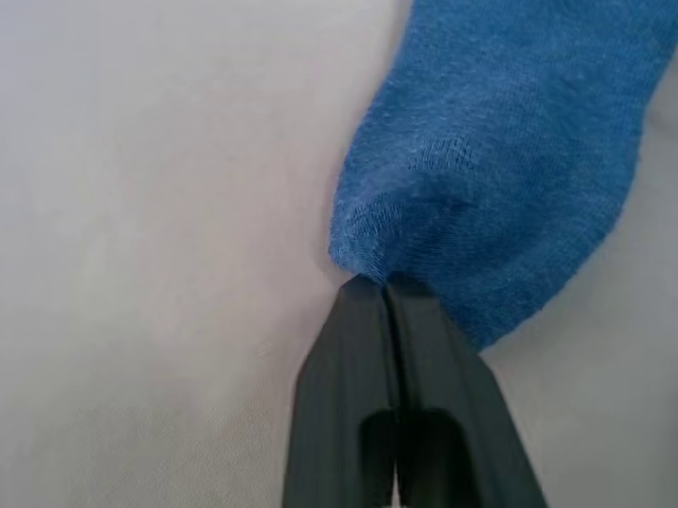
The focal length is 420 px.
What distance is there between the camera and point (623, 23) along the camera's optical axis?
0.394ft

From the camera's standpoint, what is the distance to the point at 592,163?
4.11 inches

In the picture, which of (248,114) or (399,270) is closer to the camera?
(399,270)

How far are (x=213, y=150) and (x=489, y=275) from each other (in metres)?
0.085

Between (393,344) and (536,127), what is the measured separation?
0.070 m

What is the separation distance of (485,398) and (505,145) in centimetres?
6.4

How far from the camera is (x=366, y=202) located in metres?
0.096

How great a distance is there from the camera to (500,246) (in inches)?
3.77

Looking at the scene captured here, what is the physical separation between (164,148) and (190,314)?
0.053m

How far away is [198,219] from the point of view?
11.3 cm

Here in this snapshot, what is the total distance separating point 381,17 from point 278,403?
0.129m

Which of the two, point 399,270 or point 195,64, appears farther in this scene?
point 195,64

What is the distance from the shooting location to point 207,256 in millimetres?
109

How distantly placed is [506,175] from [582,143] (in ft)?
0.087

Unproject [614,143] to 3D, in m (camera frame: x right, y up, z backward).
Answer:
(0.071, 0.029, -0.107)

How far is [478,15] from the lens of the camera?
12.2 cm

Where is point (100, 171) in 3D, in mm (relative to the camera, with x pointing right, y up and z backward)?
(-71, 25, -120)

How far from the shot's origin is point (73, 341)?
0.101m

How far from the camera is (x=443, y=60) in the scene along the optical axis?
0.117m

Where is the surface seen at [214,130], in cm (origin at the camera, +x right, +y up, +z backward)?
(-3.9, 3.8, -12.6)

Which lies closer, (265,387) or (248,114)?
(265,387)
